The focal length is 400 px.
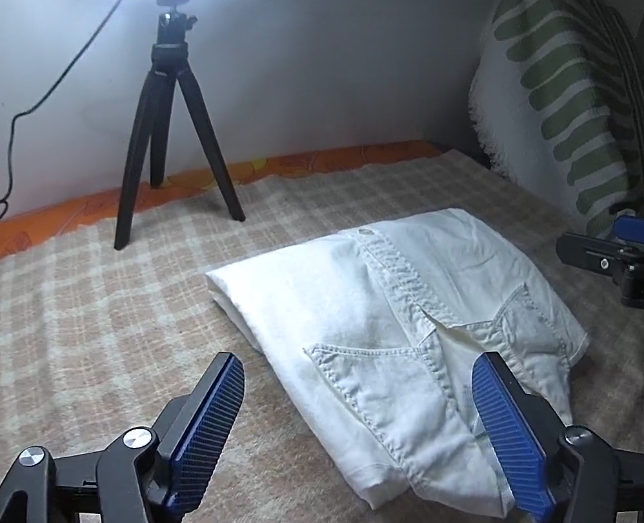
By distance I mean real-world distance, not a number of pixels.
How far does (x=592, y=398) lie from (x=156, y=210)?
0.433 meters

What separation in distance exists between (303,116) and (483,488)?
448mm

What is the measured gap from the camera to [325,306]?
244mm

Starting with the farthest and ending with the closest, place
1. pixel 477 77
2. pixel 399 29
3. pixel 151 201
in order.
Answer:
pixel 477 77 → pixel 399 29 → pixel 151 201

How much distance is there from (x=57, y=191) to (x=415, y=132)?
1.698 ft

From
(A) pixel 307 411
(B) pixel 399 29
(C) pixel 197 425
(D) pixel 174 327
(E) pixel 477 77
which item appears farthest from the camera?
(E) pixel 477 77

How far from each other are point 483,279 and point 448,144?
1.337 ft

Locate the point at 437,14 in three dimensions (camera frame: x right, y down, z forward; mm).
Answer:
(157, -353, 470)

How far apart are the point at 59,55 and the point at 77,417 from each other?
0.985 ft

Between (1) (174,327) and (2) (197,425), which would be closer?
(2) (197,425)

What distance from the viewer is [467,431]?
0.642 ft

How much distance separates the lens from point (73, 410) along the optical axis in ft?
0.640

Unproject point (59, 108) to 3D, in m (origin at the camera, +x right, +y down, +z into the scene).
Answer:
(-0.256, -0.142, 0.299)

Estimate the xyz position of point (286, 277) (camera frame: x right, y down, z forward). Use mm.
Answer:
(-23, 11, 262)

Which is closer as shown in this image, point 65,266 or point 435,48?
point 65,266

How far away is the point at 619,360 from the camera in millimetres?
294

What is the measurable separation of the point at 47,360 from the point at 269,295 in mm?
164

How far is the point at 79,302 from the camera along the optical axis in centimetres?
26.2

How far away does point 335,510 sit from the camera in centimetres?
18.4

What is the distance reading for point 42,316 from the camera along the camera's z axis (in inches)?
9.48

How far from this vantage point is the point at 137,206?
0.380 metres

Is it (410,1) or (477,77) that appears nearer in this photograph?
(410,1)

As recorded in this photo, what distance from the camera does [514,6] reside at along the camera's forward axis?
0.466m
